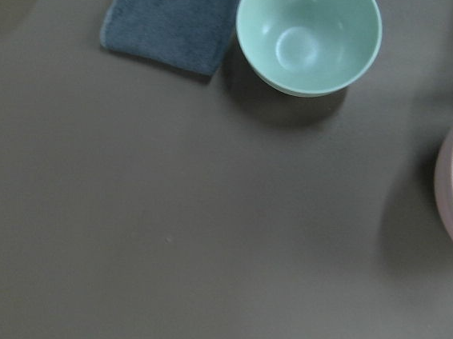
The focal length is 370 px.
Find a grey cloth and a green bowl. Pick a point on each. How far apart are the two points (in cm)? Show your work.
Grey cloth: pixel (170, 19), depth ≈ 38.6 cm
Green bowl: pixel (310, 30), depth ≈ 38.4 cm
Difference across the image ≈ 14.5 cm
Depth difference = 38.6 − 38.4 = 0.2 cm
Distance = √(difference across the image² + depth difference²) = √(14.5² + 0.2²) = 14.5 cm
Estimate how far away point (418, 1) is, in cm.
40.6
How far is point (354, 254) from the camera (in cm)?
36.3
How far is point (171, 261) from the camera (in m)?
0.358
